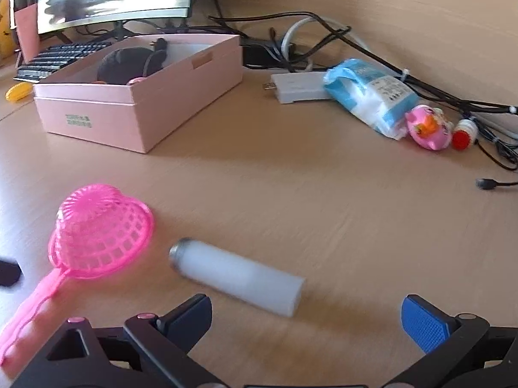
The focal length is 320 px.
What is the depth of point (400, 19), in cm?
36.1
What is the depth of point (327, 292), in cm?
18.2
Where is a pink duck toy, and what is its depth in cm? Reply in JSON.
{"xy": [427, 129], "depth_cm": 28.4}
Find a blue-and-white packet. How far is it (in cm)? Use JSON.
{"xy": [365, 95], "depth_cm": 31.4}
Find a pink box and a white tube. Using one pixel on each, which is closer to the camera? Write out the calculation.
Pink box: at (143, 105), depth: about 23.9 cm
White tube: at (237, 276), depth: about 16.4 cm
Comparison: 16.4 < 23.9
Answer: white tube
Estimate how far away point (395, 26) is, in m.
0.371
